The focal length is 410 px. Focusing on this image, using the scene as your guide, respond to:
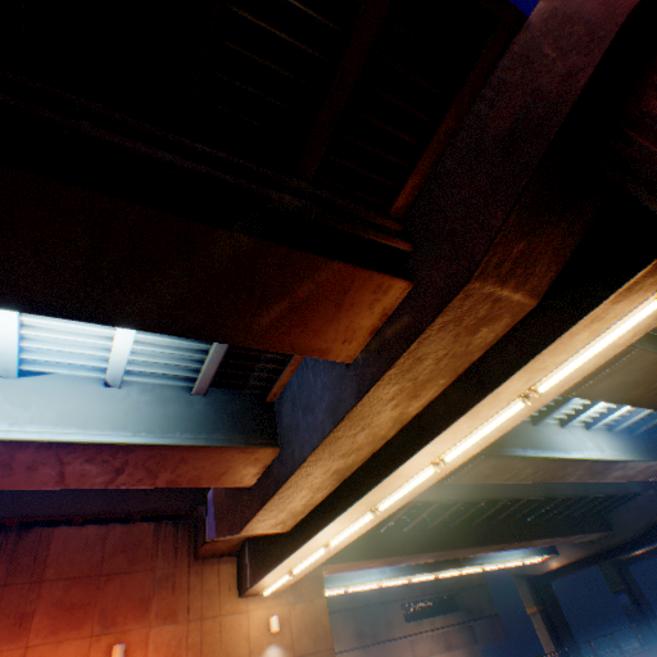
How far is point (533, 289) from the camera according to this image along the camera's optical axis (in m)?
5.76

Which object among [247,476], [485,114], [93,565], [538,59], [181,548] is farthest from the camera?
[181,548]

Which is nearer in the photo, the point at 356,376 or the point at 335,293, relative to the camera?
the point at 335,293

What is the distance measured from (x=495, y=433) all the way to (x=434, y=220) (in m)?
4.29

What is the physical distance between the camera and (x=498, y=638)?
44.4m

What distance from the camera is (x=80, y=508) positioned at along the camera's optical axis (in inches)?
547

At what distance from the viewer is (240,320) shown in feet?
20.5

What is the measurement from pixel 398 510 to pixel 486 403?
16.3m

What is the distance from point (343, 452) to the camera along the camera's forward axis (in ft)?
28.0

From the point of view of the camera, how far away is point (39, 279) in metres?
5.09

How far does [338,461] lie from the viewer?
883cm

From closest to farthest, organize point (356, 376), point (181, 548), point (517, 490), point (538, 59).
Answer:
point (538, 59) < point (356, 376) < point (181, 548) < point (517, 490)

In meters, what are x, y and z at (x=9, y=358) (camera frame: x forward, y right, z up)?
(7.68, -5.75, -0.54)

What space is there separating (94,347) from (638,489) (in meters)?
37.2

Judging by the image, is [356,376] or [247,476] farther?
[247,476]

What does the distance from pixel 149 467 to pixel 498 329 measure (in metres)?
7.76

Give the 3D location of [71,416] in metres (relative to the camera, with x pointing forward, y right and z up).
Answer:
(8.10, -4.90, -1.68)

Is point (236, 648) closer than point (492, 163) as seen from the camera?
No

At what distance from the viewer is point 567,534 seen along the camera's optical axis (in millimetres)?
28524

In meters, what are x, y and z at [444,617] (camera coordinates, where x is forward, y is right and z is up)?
(43.27, 12.31, -30.35)

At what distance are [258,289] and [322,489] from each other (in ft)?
19.8

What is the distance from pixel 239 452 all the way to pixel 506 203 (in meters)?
7.55

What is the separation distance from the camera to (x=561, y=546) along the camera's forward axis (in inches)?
1349
